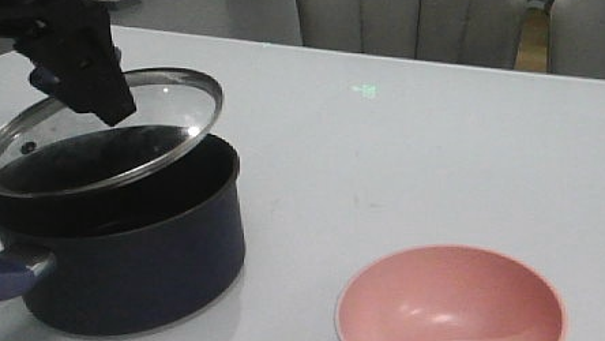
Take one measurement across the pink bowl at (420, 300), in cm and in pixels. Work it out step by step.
True size ≈ 13.1 cm
Edges: (335, 317), (564, 317)
Size in pixels = 564 - 335 = 229 px
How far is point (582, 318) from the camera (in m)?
0.471
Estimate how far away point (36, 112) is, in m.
0.504
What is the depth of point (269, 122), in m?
0.772
